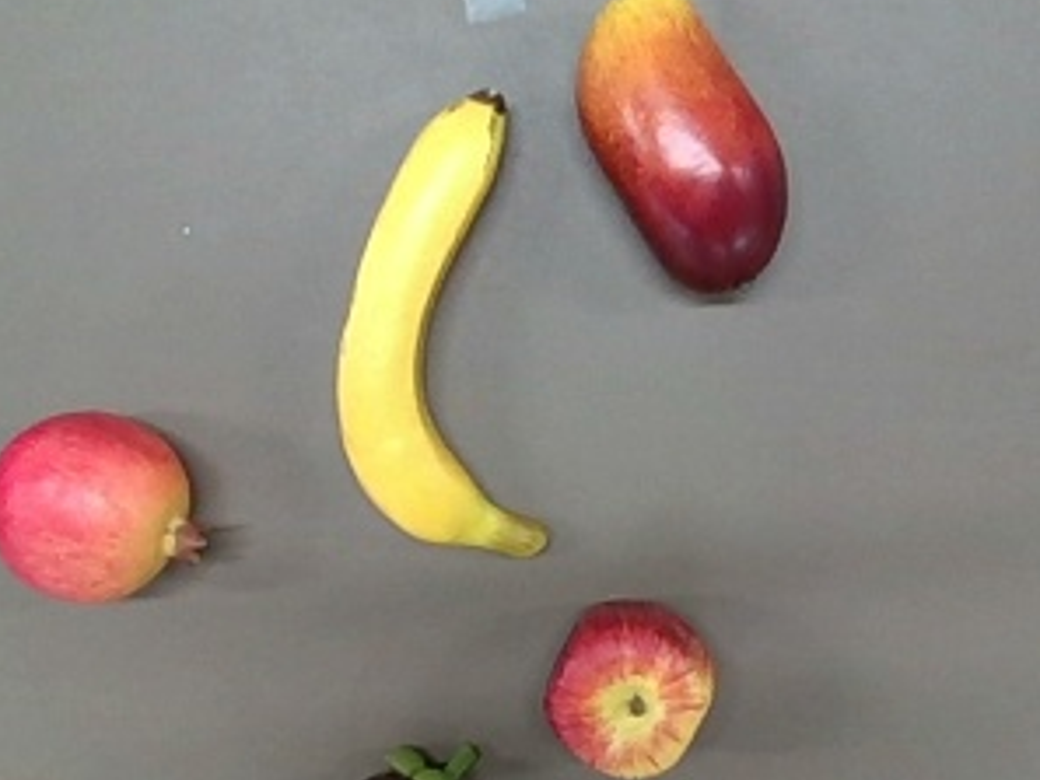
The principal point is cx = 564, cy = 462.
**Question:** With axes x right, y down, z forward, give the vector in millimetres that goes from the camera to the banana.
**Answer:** (-66, -3, 549)

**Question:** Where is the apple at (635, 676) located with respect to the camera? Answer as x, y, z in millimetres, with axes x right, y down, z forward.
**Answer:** (28, 84, 531)

